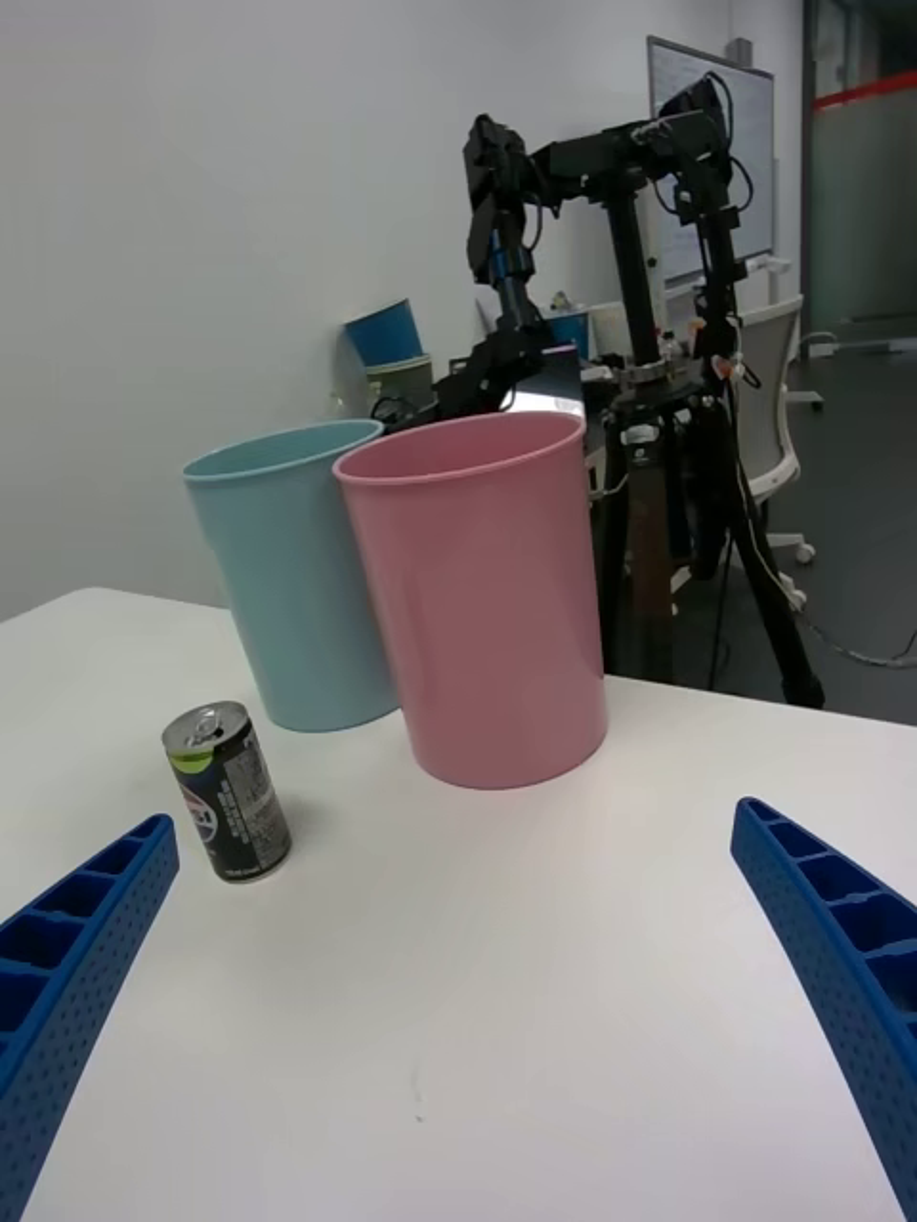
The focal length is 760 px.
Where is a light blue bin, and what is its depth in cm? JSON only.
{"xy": [281, 537], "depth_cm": 54.5}
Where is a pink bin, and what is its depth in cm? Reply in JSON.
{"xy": [478, 566], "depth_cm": 43.8}
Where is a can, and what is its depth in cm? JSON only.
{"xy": [218, 760], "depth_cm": 43.5}
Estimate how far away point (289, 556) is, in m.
0.552
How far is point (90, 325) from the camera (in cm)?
156.8
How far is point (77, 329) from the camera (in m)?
1.547
